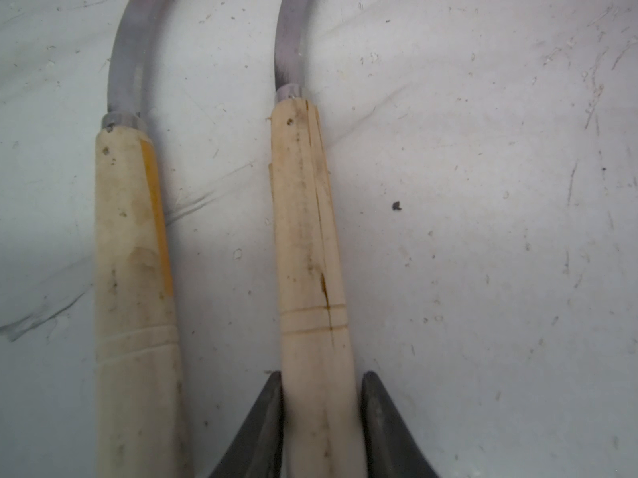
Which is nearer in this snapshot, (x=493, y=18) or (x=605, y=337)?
(x=605, y=337)

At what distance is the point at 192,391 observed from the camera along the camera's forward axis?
0.331ft

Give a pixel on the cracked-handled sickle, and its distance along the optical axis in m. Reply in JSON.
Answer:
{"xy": [309, 231], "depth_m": 0.093}

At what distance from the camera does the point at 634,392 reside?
91 mm

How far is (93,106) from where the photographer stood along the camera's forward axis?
13.7 cm

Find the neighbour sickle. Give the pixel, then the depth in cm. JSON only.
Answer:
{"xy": [133, 248], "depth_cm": 9.6}

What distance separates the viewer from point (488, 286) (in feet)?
0.338

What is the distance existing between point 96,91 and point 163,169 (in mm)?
61

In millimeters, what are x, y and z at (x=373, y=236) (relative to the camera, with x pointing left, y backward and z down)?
(-23, -111, -1)

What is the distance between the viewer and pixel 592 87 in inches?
4.72

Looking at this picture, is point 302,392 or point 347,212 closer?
point 302,392

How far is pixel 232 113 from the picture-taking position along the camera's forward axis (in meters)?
0.129

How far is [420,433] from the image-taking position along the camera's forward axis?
0.093 meters

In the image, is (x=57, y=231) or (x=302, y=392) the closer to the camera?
(x=302, y=392)

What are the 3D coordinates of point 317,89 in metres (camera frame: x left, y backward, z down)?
(0.001, -0.129, -0.067)

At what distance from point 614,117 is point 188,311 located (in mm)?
200

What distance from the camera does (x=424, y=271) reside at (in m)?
0.106

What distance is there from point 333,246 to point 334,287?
0.045 ft
